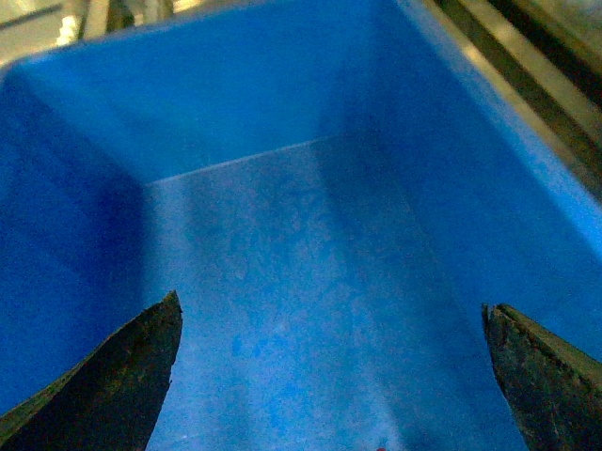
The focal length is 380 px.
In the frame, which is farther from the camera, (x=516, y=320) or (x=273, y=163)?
(x=273, y=163)

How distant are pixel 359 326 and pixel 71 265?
26.4cm

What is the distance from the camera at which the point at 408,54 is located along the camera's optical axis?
11.13 inches

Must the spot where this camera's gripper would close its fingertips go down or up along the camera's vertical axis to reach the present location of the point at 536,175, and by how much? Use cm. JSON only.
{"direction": "up", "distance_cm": 4.9}

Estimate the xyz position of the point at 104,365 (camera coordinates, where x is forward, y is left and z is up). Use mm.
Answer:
(73, 39, -27)

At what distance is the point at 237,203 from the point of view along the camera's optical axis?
16.19 inches

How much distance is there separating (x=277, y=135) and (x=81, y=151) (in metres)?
0.201

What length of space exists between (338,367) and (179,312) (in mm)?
227

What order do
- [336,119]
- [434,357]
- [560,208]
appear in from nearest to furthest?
[560,208] < [434,357] < [336,119]

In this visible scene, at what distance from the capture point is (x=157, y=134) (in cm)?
38.7

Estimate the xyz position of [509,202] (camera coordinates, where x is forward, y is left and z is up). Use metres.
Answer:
(0.206, -0.116, 0.015)

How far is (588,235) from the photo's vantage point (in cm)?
15.7

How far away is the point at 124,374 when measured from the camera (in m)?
0.075

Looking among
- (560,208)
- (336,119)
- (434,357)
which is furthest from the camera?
(336,119)

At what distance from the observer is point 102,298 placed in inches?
14.41

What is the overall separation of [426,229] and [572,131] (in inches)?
8.53

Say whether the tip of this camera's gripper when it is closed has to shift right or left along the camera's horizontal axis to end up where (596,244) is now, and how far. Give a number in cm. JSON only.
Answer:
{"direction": "right", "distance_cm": 11.4}

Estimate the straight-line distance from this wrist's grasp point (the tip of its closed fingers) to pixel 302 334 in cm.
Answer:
23.5

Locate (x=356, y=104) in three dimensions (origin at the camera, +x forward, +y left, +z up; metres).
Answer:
(0.405, -0.061, 0.135)

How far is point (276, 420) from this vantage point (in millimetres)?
288

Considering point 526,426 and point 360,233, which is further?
point 360,233

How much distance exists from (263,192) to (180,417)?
0.232 m

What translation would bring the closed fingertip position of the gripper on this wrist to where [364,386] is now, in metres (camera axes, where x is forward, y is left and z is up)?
(0.191, -0.042, -0.101)

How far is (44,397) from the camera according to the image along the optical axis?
6.5 cm

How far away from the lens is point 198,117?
1.248 feet

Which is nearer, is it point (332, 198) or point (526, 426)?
point (526, 426)

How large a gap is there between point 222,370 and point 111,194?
0.235 meters
